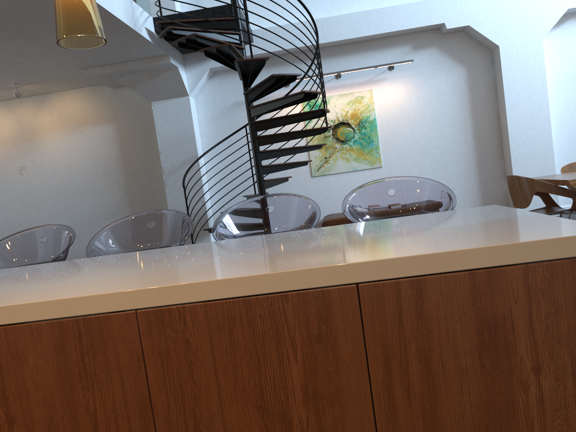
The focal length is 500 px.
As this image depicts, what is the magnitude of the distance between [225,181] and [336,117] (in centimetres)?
201

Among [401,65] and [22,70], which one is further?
[401,65]

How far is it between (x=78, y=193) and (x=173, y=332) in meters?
7.66

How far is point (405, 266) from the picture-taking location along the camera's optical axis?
1.19 meters

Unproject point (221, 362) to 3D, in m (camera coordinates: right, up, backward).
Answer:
(-0.17, -0.37, -1.26)

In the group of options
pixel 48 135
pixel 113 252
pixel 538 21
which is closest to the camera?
pixel 113 252

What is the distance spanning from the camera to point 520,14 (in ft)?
23.3

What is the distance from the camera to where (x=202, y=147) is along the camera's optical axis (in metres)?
7.96

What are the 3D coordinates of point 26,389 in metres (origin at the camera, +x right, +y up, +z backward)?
(-0.69, -0.46, -1.31)

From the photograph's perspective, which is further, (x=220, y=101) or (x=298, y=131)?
(x=220, y=101)

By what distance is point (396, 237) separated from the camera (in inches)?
60.0

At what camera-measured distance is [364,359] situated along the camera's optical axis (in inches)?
48.2

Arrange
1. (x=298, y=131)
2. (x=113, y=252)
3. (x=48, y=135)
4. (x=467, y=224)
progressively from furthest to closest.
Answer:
(x=48, y=135)
(x=298, y=131)
(x=113, y=252)
(x=467, y=224)

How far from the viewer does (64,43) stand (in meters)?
1.61

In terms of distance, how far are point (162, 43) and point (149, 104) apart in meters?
1.55

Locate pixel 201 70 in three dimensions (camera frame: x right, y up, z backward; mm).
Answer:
(-1316, 2210, -7554)

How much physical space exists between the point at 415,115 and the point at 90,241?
615 cm

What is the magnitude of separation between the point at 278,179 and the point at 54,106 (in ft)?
13.3

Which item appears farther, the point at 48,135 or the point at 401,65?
the point at 48,135

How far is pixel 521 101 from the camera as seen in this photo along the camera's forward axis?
23.6 feet

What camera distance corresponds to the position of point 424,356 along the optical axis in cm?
121

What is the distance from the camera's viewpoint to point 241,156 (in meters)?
7.92

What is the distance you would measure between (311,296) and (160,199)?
23.7 feet
